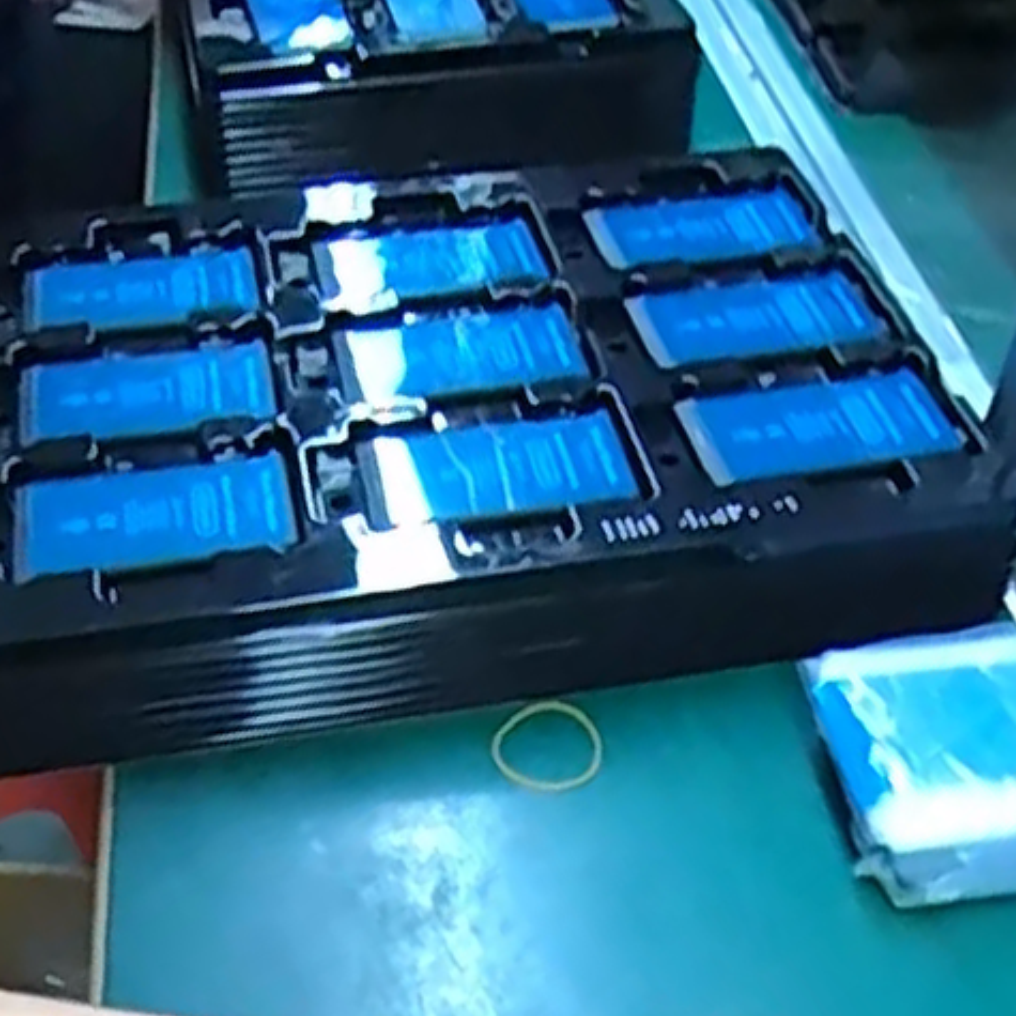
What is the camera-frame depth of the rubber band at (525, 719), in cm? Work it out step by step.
Opposite edges: (490, 746), (603, 746)
Actual size across the view: about 3.5 cm
Apparent size = 603 - 490 = 113 px
Focal length: about 1390 px
Distance = focal length * actual size / apparent size = 1390 * 3.5 / 113 = 43.1 cm
